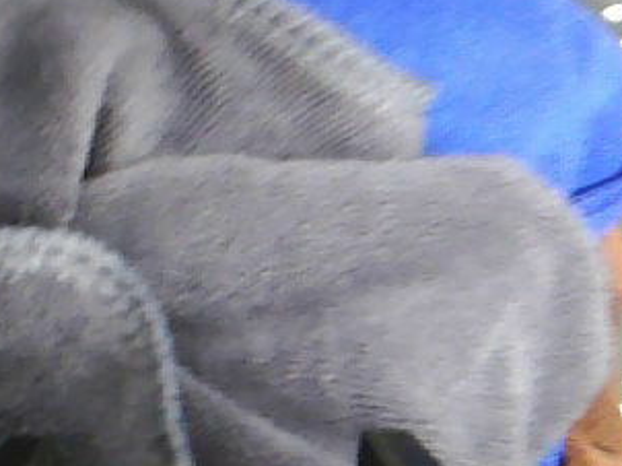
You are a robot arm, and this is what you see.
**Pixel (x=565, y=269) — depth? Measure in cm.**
Estimated at 18.1 centimetres.

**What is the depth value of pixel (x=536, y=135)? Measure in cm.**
Roughly 21.8 centimetres.

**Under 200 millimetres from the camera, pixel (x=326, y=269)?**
yes

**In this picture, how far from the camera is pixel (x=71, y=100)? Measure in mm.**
Approximately 146 millimetres.

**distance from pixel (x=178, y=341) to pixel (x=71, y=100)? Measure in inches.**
2.0 inches

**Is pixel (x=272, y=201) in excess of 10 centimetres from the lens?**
yes

